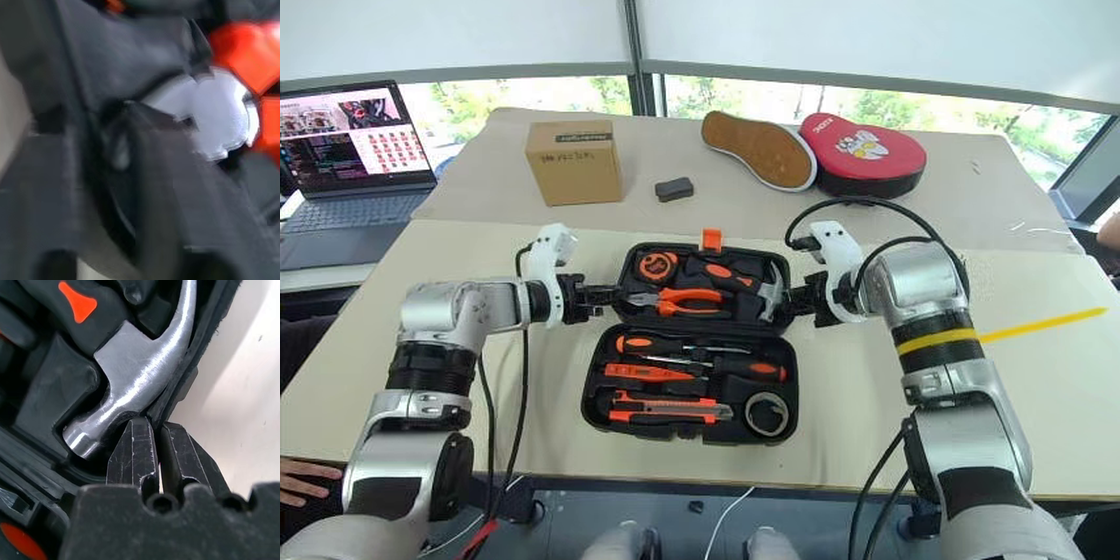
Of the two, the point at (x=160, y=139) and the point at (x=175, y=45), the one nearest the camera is the point at (x=160, y=139).
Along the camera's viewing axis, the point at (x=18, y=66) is 10.5 cm out.
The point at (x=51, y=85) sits 9.6 cm from the camera.
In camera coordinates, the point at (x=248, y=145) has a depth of 11.7 cm.
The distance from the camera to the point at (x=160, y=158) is 8.1 cm.
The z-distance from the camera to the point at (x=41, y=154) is 7.8 cm.
